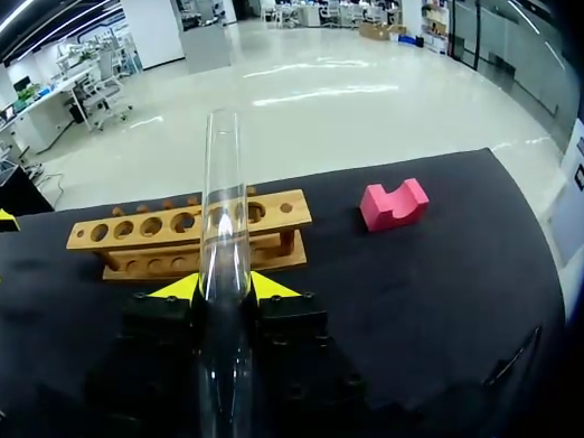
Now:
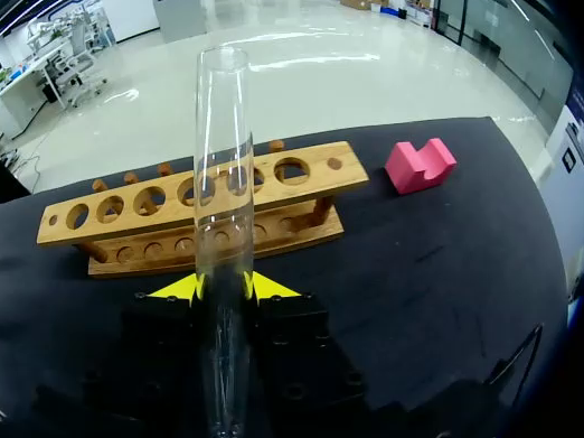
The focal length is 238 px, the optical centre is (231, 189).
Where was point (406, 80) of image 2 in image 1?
[422, 111]
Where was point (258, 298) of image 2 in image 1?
on the gripper
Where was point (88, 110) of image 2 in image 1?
[114, 134]
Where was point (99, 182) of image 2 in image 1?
[117, 208]
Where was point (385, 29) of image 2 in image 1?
[403, 59]
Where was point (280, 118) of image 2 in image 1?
[296, 152]
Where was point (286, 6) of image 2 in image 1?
[308, 37]
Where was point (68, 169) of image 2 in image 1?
[91, 189]
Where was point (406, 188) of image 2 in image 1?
[376, 226]
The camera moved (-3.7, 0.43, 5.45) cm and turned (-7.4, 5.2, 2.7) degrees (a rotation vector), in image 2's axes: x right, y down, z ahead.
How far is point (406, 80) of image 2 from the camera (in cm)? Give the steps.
In image 1: (422, 111)
Lens distortion: too large to triangulate
Estimated depth: about 178.1 cm
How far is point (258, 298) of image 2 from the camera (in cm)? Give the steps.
In image 1: it moves with the camera, so can't triangulate
Estimated depth: about 8.2 cm
